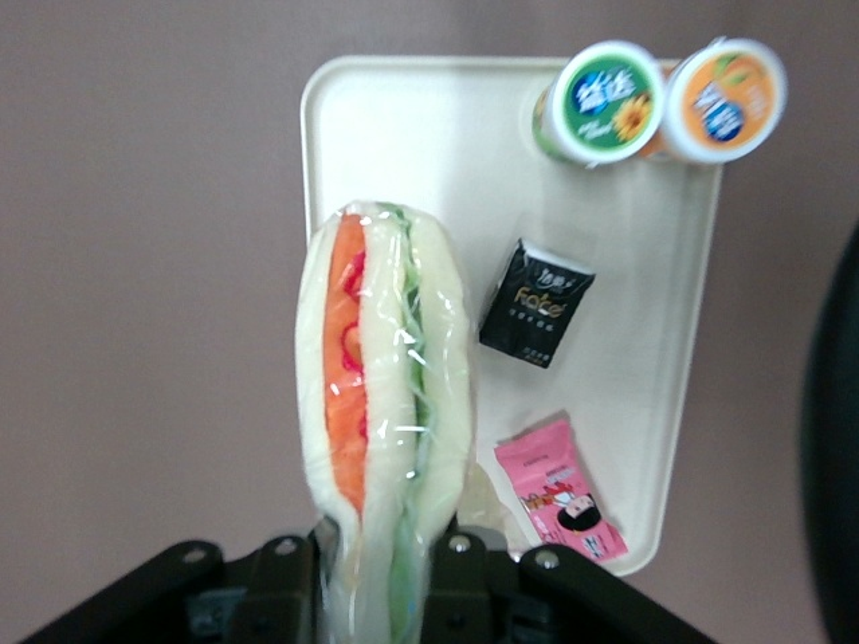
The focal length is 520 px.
Query: Hauling the pink snack packet at (559,489) over to the sandwich, which side of the pink snack packet at (559,489) is the trailing side, left or right?
Result: right
Query: Stitching this image onto the left end of a panorama, would the pink snack packet at (559,489) sit nearer the stitch line than the far edge?
Result: yes
Query: Does nudging the black packet at (537,302) on its right side, as the camera sees it, move it farther or closer, relative to the sandwich?
Result: closer
